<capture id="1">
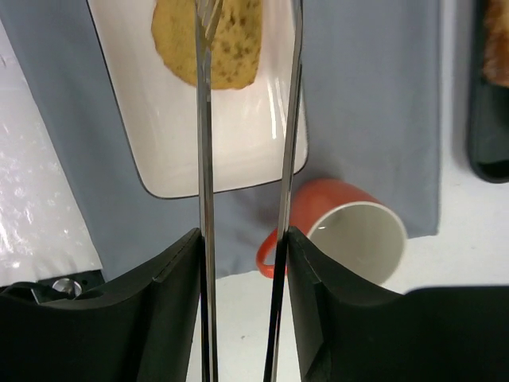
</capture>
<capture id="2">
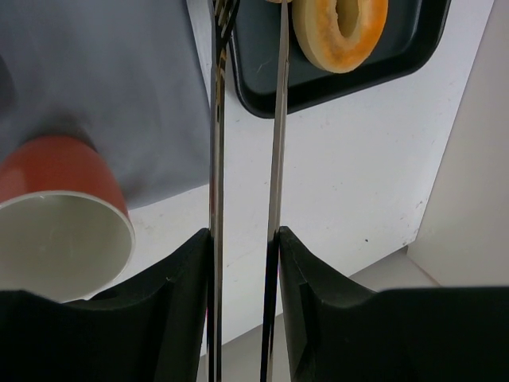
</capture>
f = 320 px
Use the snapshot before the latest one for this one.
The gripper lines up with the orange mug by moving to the right.
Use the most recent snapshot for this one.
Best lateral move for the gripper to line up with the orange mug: left.
